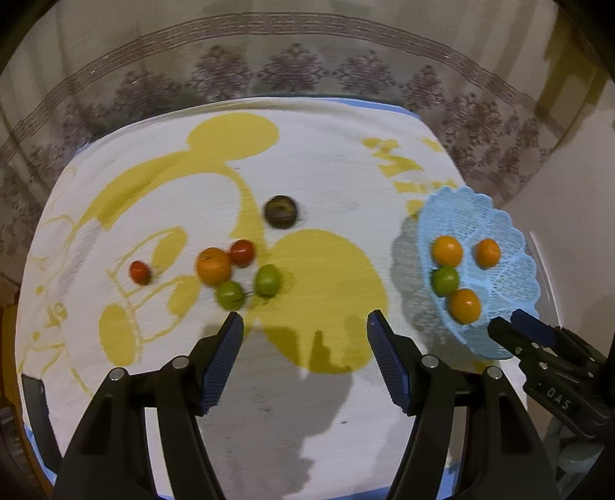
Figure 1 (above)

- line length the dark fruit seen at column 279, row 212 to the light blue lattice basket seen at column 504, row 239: 31.2cm
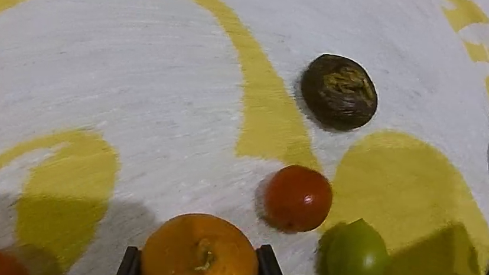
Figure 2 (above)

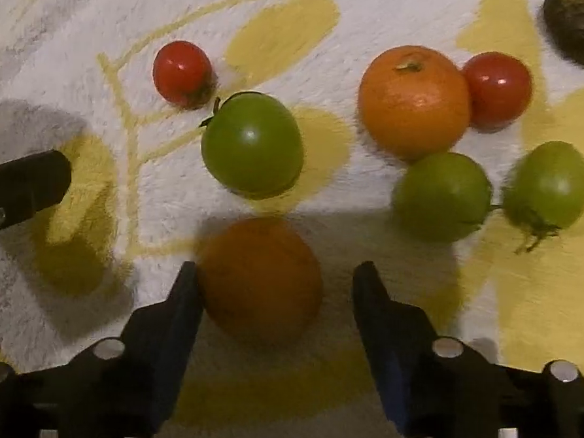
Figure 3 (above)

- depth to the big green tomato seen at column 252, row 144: 12.7cm
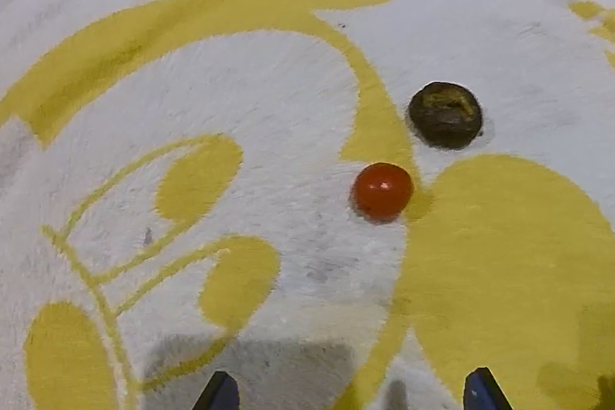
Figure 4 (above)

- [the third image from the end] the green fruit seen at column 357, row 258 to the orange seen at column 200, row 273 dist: 7.4cm
